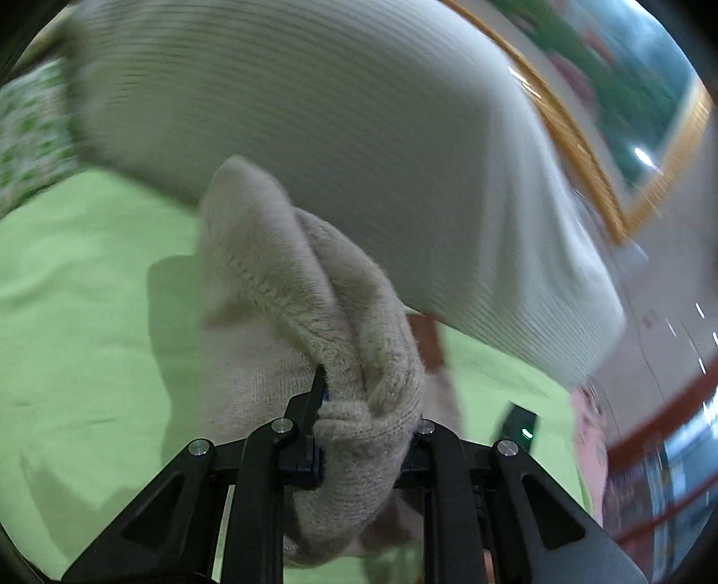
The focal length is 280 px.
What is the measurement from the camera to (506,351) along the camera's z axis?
1.639ft

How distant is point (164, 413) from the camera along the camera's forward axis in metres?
0.179

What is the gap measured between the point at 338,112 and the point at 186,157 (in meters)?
0.187

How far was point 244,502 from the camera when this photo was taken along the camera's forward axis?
46 mm

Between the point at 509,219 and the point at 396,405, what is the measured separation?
35.0cm

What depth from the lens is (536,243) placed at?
0.362 meters

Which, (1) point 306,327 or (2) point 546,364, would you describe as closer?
(1) point 306,327

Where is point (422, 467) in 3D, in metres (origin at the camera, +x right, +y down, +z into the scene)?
(0.019, 0.047, 0.067)

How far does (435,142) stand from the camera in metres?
0.236

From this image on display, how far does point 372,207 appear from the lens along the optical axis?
0.904 ft

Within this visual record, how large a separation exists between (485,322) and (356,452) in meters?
0.443

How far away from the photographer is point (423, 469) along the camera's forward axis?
0.216 feet

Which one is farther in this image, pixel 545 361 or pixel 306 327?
pixel 545 361

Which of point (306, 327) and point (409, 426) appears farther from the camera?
point (306, 327)

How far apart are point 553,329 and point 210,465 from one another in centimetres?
63.9

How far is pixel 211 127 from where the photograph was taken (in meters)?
0.239

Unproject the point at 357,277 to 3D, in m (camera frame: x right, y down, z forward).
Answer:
(0.001, -0.009, 0.120)

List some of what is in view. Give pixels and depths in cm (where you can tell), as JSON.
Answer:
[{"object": "large white striped pillow", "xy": [359, 135], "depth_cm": 22.7}, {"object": "garment", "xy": [340, 342], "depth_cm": 10.8}, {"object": "green patterned pillow", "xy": [26, 135]}]
